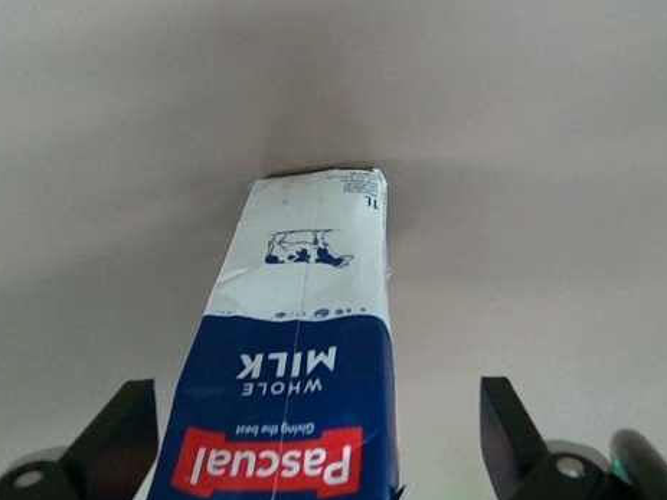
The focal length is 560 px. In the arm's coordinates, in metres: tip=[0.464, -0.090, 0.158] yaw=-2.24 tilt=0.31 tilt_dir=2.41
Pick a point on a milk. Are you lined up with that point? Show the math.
Milk: at (301, 340)
Where the gripper would land: (336, 194)
Offset right in the image ≈ -0.006 m
Offset up in the image ≈ 0.006 m (as if seen from straight overhead; perspective puts the point's pixel below the landing spot)
Image right, in the arm's axes = (cos(yaw), sin(yaw)) = (cos(-2.24), sin(-2.24)) = (-0.620, -0.784)
Image up, in the arm's axes = (-sin(yaw), cos(yaw)) = (0.784, -0.620)
Move = offset right × image right + offset up × image up = -0.006 × (-0.620, -0.784) + 0.006 × (0.784, -0.620) = (0.008, 0.001) m
Target = tip + move = (0.464, -0.090) + (0.008, 0.001) = (0.472, -0.089) m
Distance to move = √(0.008² + 0.001²) = 0.008 m
Lined up (within 0.02 m)? 0.008 < 0.02, so yes
